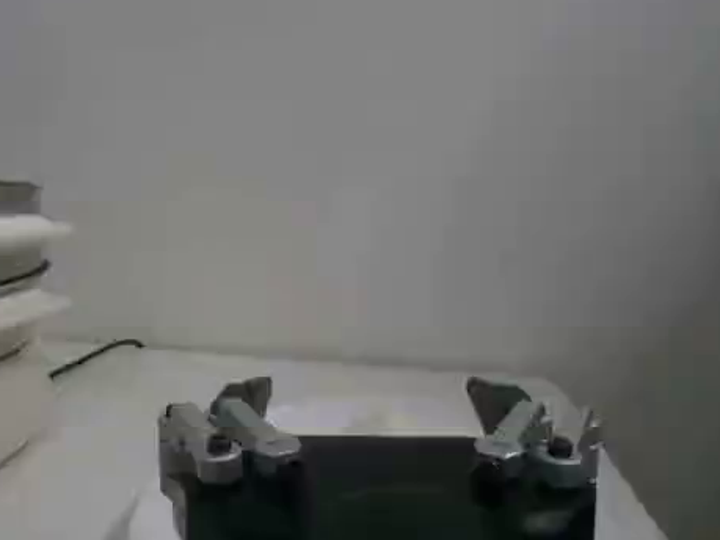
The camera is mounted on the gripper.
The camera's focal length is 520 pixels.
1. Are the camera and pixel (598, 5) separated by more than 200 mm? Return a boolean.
True
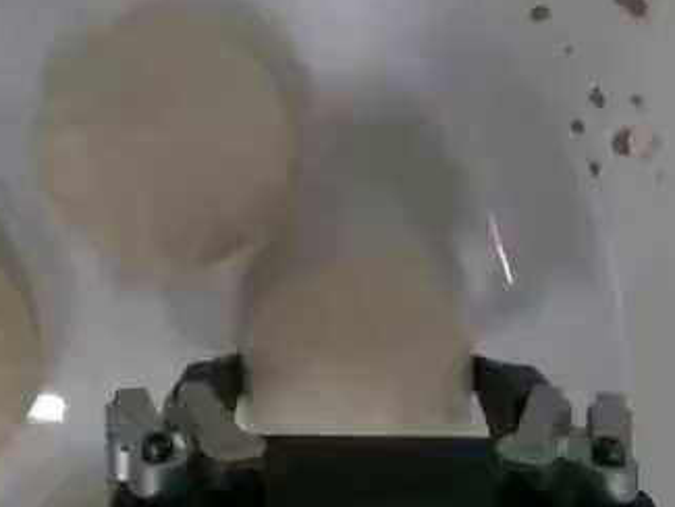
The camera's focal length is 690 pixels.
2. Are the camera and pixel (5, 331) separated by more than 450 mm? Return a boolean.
False
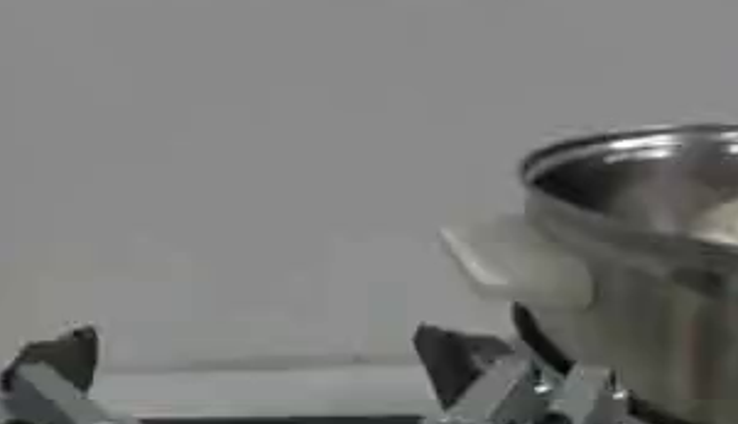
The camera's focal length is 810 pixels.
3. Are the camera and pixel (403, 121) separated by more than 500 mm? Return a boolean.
True
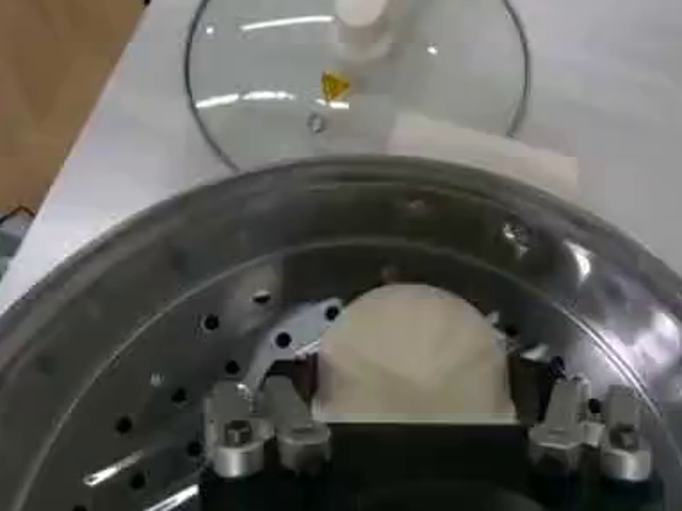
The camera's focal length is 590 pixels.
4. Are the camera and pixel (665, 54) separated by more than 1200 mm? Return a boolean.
False
